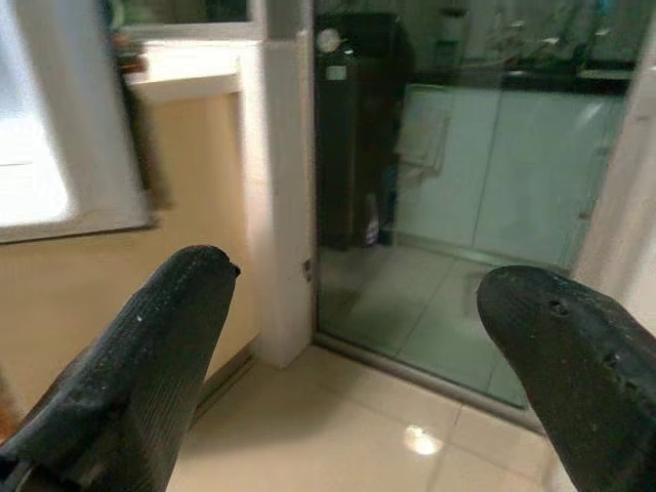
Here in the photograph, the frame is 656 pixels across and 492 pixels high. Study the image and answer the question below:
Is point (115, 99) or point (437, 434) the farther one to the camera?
point (437, 434)

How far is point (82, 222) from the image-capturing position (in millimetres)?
401

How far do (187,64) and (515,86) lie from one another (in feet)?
2.31

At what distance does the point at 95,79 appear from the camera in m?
0.39

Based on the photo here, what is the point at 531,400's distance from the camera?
0.08 metres

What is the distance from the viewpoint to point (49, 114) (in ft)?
1.17

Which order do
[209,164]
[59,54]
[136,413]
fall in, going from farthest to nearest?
[209,164] → [59,54] → [136,413]

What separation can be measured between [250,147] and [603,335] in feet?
2.97

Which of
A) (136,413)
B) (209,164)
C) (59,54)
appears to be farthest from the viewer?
(209,164)

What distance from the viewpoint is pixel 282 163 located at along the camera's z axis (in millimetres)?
965

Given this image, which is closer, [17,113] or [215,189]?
[17,113]

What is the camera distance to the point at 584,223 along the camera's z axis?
83.5 centimetres

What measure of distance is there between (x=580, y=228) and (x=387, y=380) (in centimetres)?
62.1

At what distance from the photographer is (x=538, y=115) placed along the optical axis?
0.84 metres

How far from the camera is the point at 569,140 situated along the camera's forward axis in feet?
2.69

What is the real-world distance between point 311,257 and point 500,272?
1.07 meters

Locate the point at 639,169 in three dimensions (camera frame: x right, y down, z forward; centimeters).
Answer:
(52.4, -11.8, 69.5)

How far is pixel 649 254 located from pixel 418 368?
0.67 meters

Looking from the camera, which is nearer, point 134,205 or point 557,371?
point 557,371

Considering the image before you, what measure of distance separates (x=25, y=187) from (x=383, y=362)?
98.8 centimetres

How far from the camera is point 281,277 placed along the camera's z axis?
1.05 m

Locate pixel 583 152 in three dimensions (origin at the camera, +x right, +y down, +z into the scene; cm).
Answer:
(50.1, -17.2, 80.7)

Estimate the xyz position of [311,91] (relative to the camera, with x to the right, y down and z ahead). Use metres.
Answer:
(-0.039, -0.356, 0.997)
